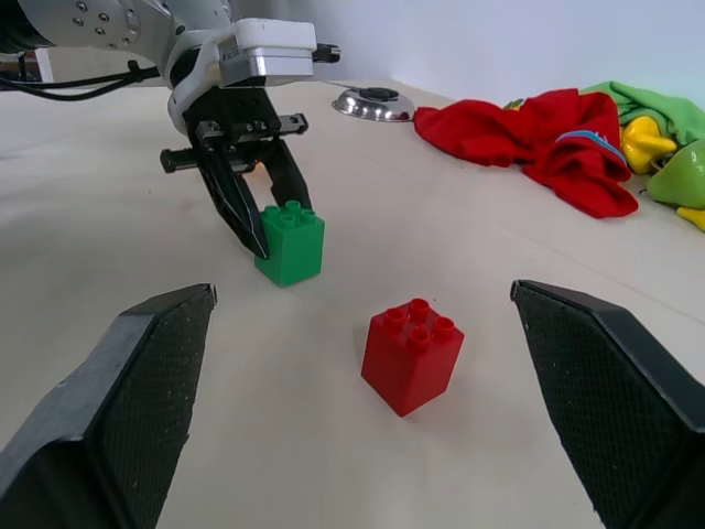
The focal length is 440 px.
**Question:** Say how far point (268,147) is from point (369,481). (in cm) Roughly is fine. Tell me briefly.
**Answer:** Just about 22 cm.

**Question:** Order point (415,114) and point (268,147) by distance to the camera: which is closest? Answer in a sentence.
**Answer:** Point (268,147) is nearer the lens.

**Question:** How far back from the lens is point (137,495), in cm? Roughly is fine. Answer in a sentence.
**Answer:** I'd estimate 6 cm.

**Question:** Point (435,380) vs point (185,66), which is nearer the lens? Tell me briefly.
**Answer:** Should be point (435,380).

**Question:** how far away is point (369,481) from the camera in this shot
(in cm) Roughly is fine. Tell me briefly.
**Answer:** Approximately 17 cm.

